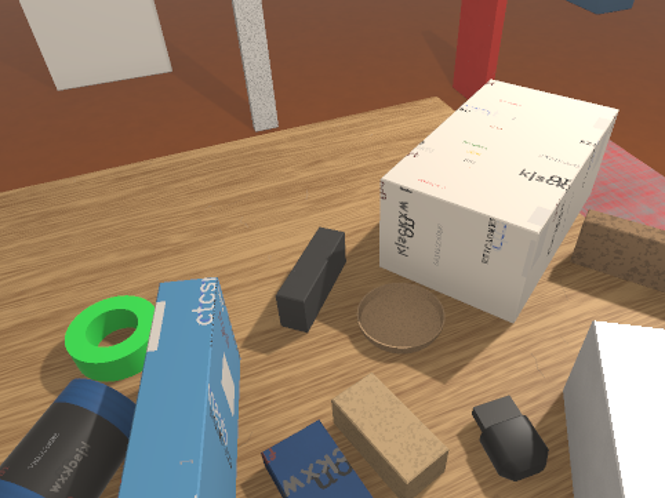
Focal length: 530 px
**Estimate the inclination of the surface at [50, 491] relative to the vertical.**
48°

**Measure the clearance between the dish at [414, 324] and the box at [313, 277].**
3 centimeters

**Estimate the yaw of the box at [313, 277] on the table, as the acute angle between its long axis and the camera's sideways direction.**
69°

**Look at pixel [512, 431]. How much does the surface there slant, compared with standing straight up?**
90°

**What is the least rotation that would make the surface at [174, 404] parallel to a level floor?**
0°

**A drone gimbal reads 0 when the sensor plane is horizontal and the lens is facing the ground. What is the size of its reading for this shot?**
49°

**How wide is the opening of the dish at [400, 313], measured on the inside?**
6 centimeters

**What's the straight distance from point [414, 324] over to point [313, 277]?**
7 centimeters

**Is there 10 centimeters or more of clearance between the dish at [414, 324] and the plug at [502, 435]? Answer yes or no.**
no

